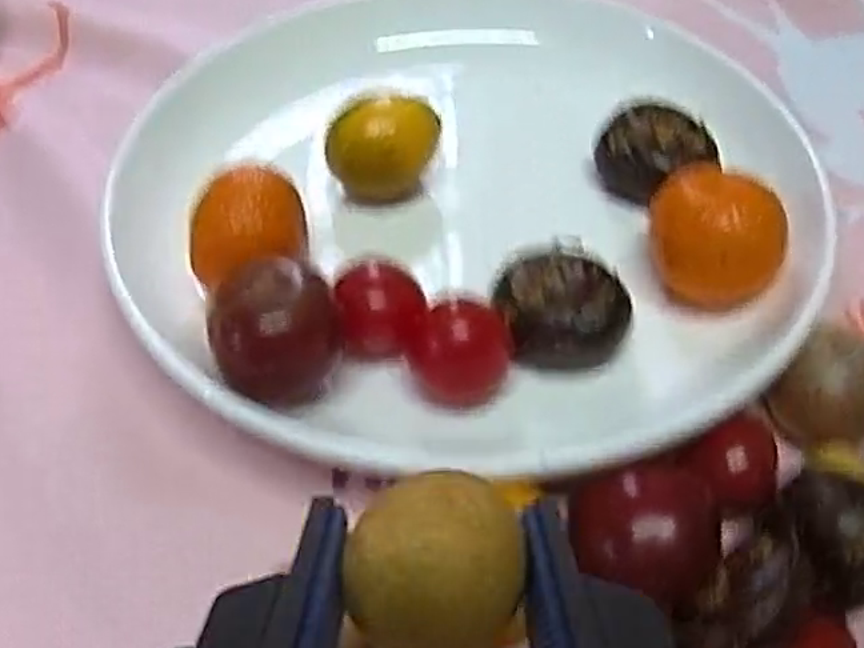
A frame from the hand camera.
Question: Switching sharp focus from the red fruit at (463,339) to the tan round fruit at (432,562), should the focus distance move farther or nearer?
(A) nearer
(B) farther
Answer: A

Question: If the two objects were actually the same size, which would look smaller in the image, the tan round fruit at (432,562) or the red fruit at (463,339)?
(A) the tan round fruit
(B) the red fruit
Answer: B

